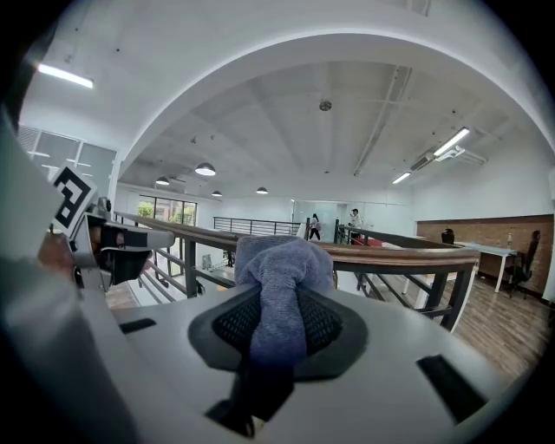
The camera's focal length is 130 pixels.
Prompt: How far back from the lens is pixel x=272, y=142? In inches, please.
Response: 172.6 inches

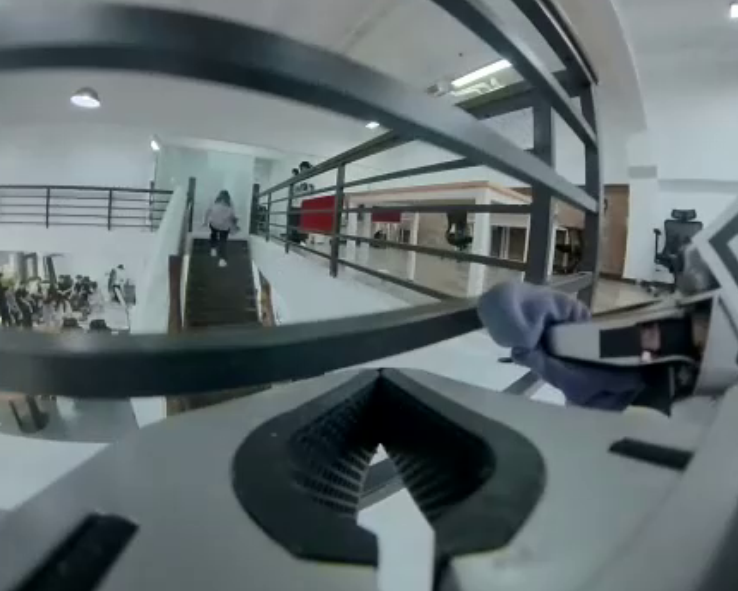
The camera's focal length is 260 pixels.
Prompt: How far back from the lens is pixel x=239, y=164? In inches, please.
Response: 265.2 inches

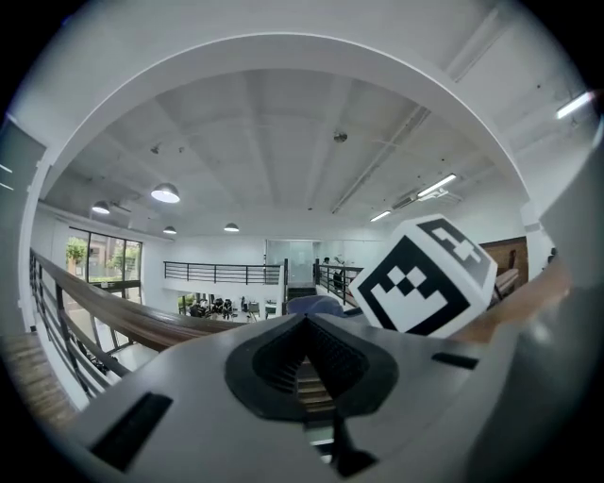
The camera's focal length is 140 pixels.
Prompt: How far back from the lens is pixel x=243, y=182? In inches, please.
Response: 175.4 inches

